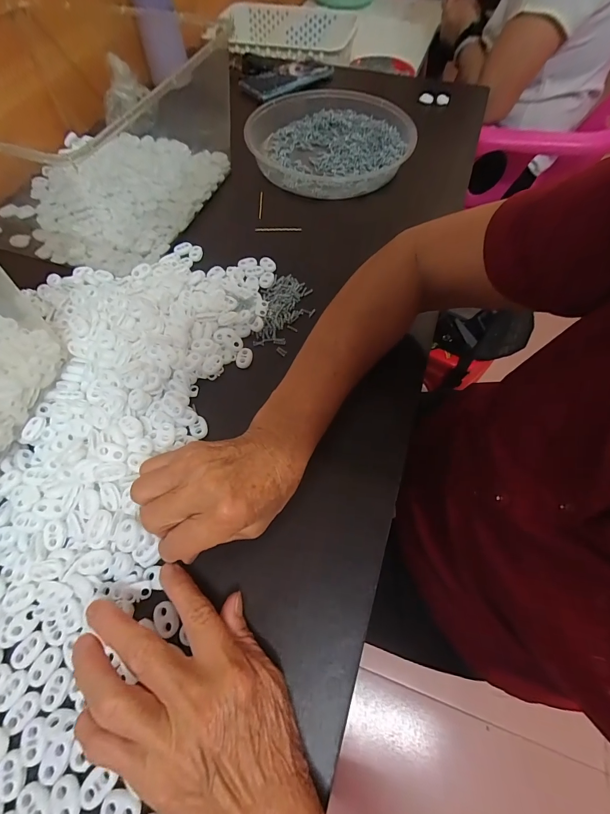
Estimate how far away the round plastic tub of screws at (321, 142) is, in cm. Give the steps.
Opposite edges: (244, 142), (417, 142)
Actual size: about 24.8 cm
Size in the image = 417 - 244 = 173 px
Focal length: about 340 px
Distance from the camera = focal length * actual size / size in the image = 340 * 24.8 / 173 = 48.7 cm
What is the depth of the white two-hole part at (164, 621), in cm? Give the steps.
Opposite edges: (166, 600), (166, 639)
Actual size: about 2.7 cm
Size in the image = 639 - 600 = 39 px
Distance from the camera = focal length * actual size / size in the image = 340 * 2.7 / 39 = 23.5 cm
